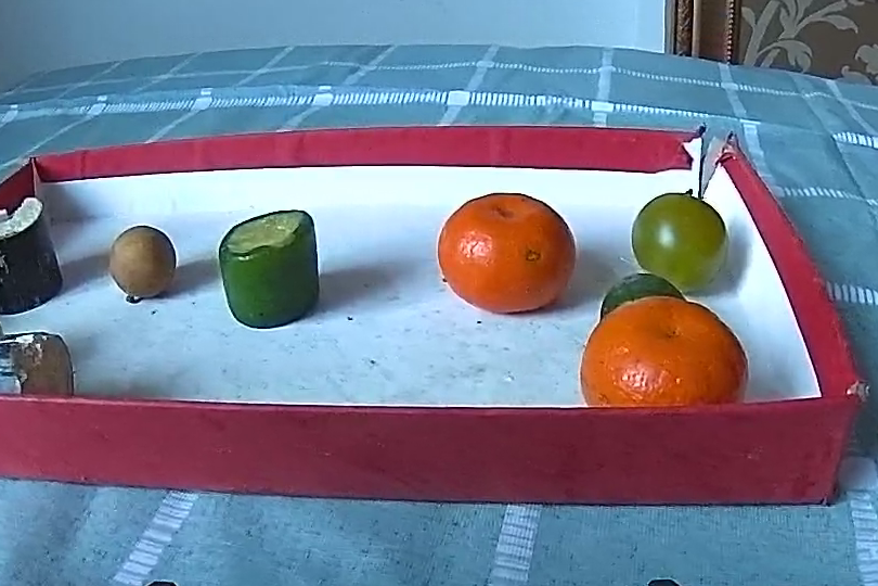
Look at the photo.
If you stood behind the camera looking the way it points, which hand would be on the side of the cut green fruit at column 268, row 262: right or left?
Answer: Left.
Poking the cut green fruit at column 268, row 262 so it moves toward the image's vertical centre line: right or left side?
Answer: Left.
